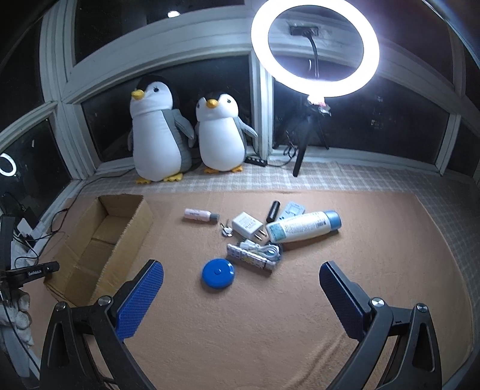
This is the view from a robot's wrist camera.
Would a ruler show the large white bottle as wider than 3.3 inches? Answer in JSON.
Answer:
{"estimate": false}
Which is the far one, the black cylinder or the blue round disc? Answer in JSON.
Answer:
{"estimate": "black cylinder"}
Of the pink tube at 200,215 and the patterned tube at 250,259, which is a longer way from the camera? Answer in JSON.
Answer:
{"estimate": "pink tube"}
What's the 3D distance the black cylinder at 274,211 to the white charger at 248,226 in inches? No need to be exact. Answer in JSON.
Answer:
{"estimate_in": 3}
